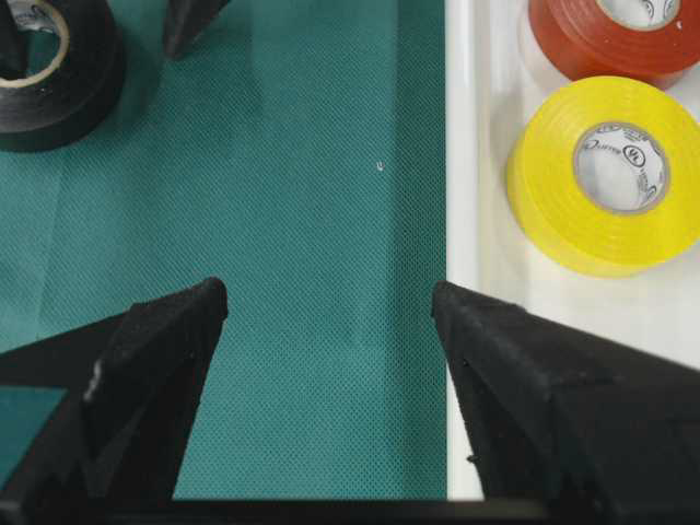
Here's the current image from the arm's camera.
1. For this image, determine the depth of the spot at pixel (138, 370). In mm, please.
102 mm
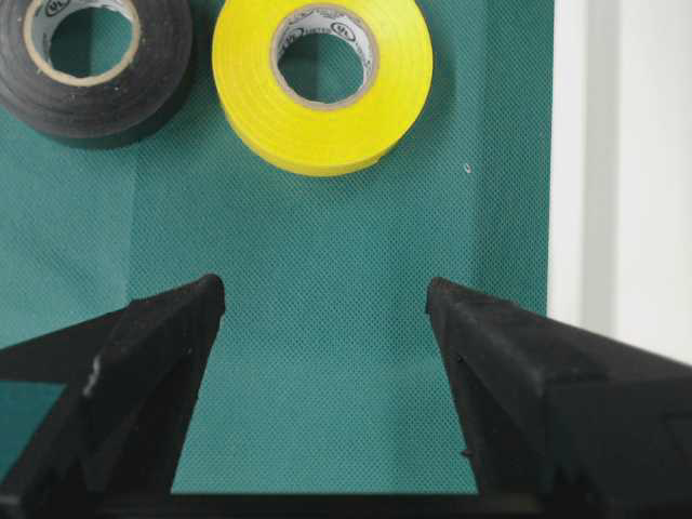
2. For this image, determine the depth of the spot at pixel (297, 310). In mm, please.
245 mm
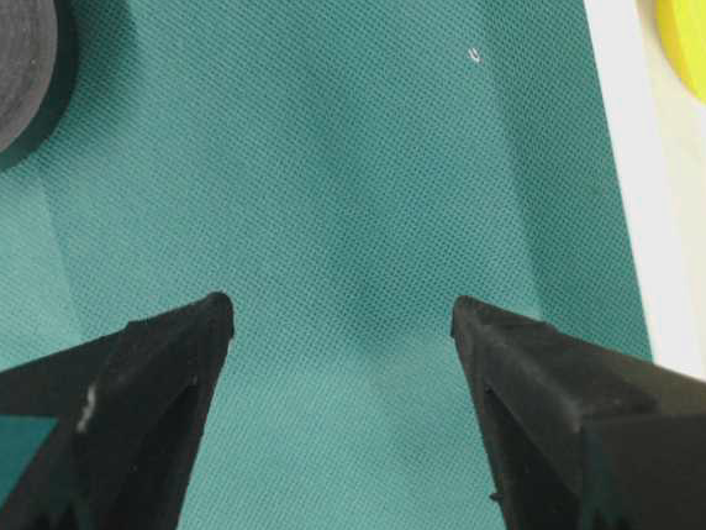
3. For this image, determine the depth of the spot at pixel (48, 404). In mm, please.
92 mm
